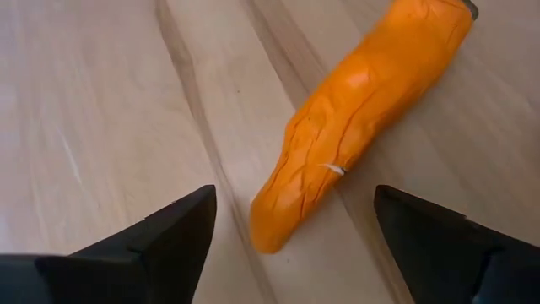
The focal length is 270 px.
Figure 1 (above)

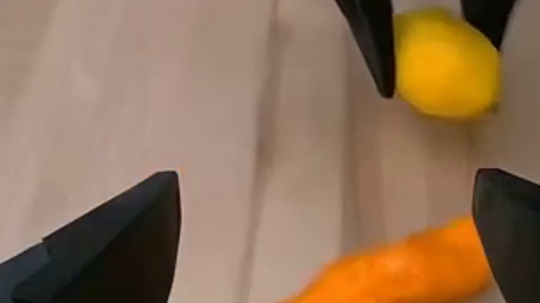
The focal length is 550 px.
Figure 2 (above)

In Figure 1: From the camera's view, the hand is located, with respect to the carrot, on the left.
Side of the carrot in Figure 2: right.
